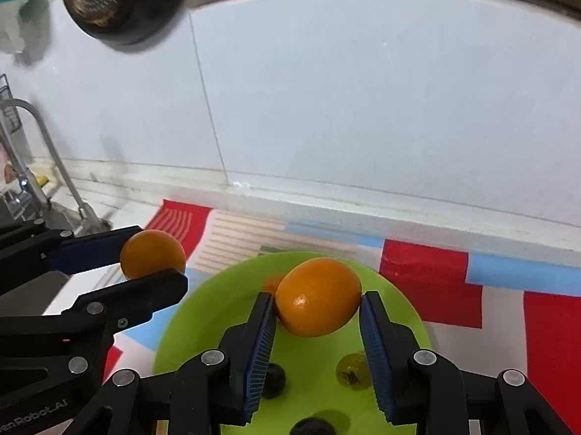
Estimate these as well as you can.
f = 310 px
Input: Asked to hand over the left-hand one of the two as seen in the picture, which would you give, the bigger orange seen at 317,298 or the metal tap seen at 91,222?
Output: the metal tap
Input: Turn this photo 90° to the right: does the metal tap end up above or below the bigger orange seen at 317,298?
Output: above
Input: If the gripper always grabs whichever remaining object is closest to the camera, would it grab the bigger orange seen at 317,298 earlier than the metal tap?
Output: yes
